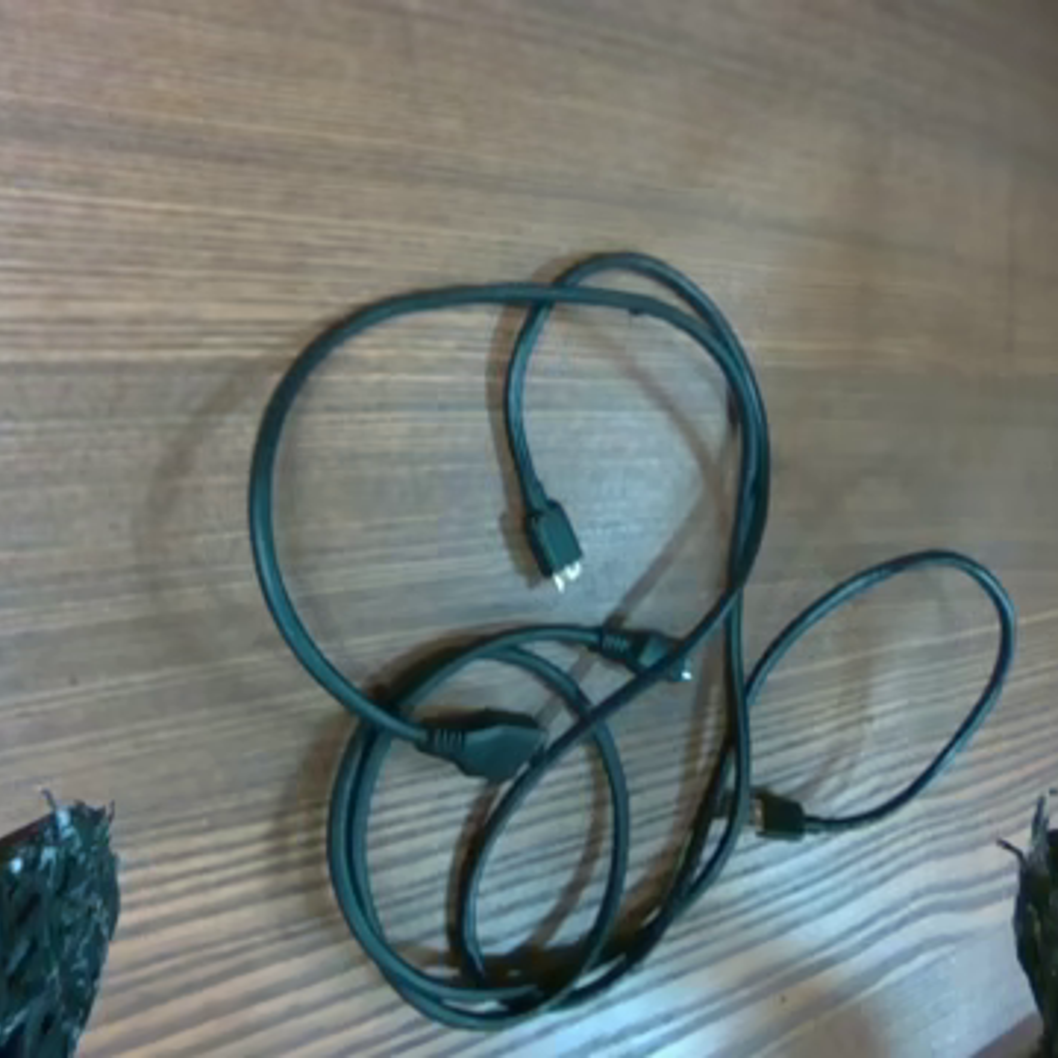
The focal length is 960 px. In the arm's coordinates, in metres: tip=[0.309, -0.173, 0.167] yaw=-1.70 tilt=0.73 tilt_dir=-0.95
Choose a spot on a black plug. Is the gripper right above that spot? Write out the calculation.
Black plug: at (492, 739)
Where the gripper would land: (191, 668)
Offset right in the image ≈ 0.078 m
Offset up in the image ≈ -0.022 m
Image right, in the arm's axes = (cos(yaw), sin(yaw)) = (cos(-1.70), sin(-1.70)) = (-0.129, -0.992)
Image up, in the arm's axes = (-sin(yaw), cos(yaw)) = (0.992, -0.129)
Move = offset right × image right + offset up × image up = 0.078 × (-0.129, -0.992) + (-0.022) × (0.992, -0.129) = (-0.032, -0.075) m
Goal = tip + move = (0.309, -0.173) + (-0.032, -0.075) = (0.277, -0.248) m
Length of the move = √((-0.032)² + (-0.075)²) = 0.082 m
Lined up (within 0.02 m)? 0.082 ≥ 0.02, so no
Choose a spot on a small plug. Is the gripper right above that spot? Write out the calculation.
Small plug: at (551, 527)
Where the gripper would land: (191, 668)
Offset right in the image ≈ 0.106 m
Offset up in the image ≈ 0.040 m
Image right, in the arm's axes = (cos(yaw), sin(yaw)) = (cos(-1.70), sin(-1.70)) = (-0.129, -0.992)
Image up, in the arm's axes = (-sin(yaw), cos(yaw)) = (0.992, -0.129)
Move = offset right × image right + offset up × image up = 0.106 × (-0.129, -0.992) + 0.040 × (0.992, -0.129) = (0.026, -0.110) m
Goal = tip + move = (0.309, -0.173) + (0.026, -0.110) = (0.335, -0.283) m
Length of the move = √(0.026² + (-0.110)²) = 0.113 m
Lined up (within 0.02 m)? 0.113 ≥ 0.02, so no
